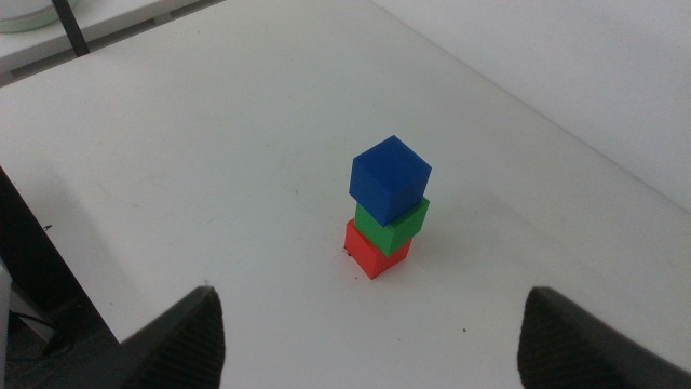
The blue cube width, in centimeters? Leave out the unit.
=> 7.0
